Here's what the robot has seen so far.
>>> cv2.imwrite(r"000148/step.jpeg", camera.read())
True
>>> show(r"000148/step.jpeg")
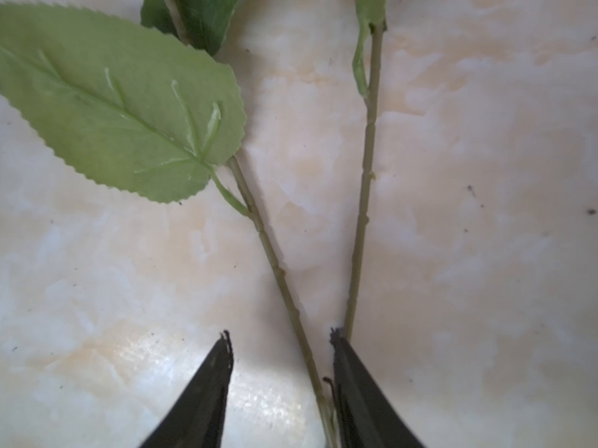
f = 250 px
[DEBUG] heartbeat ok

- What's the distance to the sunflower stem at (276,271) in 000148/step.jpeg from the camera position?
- 4.5 inches
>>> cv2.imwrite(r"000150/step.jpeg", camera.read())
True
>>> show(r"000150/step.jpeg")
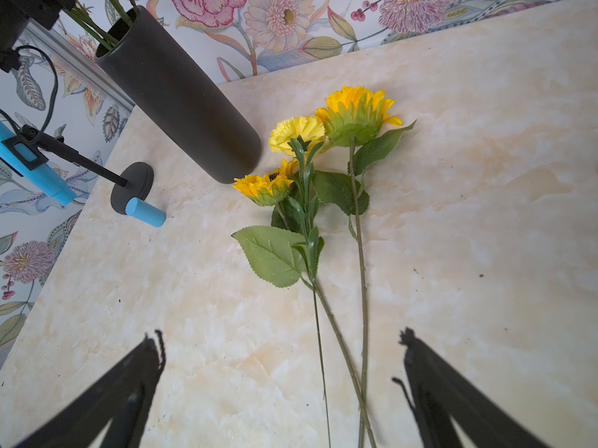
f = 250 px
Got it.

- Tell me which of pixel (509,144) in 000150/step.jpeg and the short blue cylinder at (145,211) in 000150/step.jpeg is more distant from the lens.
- The short blue cylinder at (145,211) in 000150/step.jpeg
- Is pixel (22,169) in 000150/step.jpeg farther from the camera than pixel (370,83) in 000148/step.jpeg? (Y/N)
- Y
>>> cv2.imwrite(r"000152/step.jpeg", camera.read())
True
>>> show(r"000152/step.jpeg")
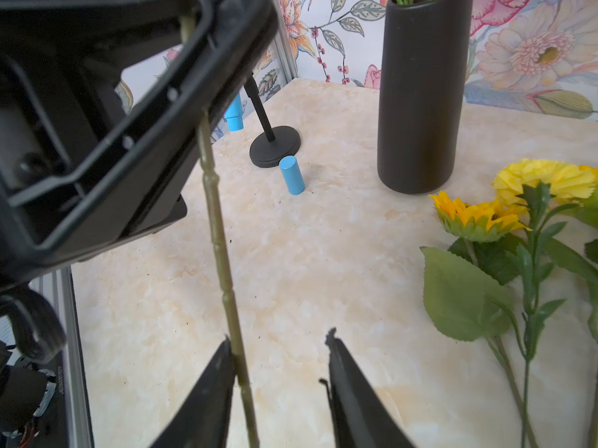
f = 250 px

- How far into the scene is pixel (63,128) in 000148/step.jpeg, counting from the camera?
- 3.3 inches
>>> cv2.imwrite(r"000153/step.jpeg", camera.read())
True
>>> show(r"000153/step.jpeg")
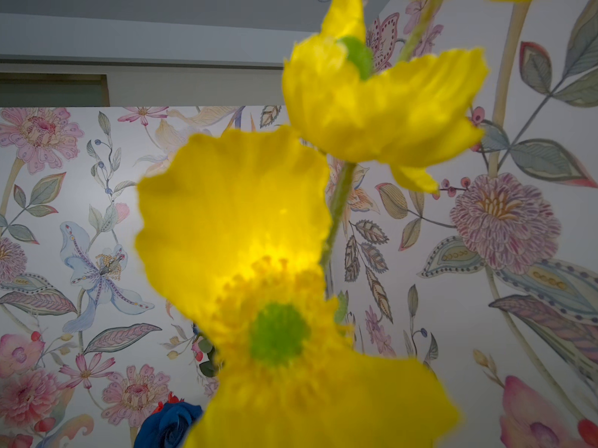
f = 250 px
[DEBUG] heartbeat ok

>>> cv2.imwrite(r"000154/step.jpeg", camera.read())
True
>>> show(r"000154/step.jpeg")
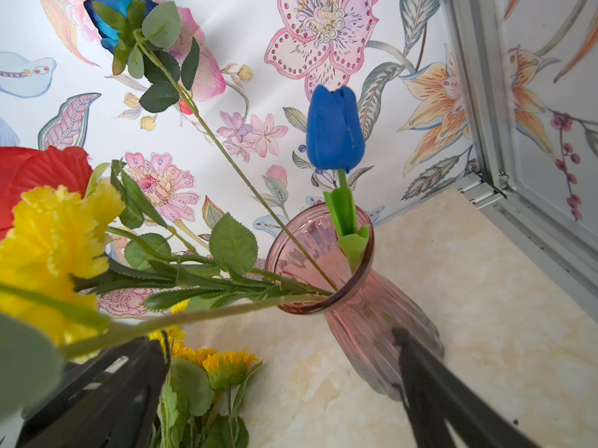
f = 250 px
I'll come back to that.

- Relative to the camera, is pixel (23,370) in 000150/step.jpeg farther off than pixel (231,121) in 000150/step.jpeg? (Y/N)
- Y
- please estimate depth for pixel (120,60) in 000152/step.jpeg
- 2.9 inches
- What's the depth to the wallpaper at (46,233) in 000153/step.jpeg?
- 20.6 inches
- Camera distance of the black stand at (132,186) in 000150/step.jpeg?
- 19.1 inches
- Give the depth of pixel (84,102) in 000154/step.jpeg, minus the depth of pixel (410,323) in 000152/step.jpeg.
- 1.7 inches
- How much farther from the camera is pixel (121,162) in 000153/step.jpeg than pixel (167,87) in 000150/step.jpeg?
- 12.7 inches
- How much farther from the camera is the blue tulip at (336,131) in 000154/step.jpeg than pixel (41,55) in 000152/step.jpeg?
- 3.1 inches
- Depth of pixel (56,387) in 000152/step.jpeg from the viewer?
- 13.1 inches
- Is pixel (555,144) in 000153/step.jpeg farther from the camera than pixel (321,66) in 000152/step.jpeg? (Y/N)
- N
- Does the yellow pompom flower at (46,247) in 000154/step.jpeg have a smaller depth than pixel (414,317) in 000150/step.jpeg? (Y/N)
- Y
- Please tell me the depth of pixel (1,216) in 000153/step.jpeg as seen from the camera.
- 19.6 inches
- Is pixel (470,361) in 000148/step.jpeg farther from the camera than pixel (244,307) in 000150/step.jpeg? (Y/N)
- N
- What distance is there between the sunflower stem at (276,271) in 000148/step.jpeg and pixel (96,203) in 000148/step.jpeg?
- 3.7 inches
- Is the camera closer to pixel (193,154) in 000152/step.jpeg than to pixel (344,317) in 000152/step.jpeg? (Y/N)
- Y
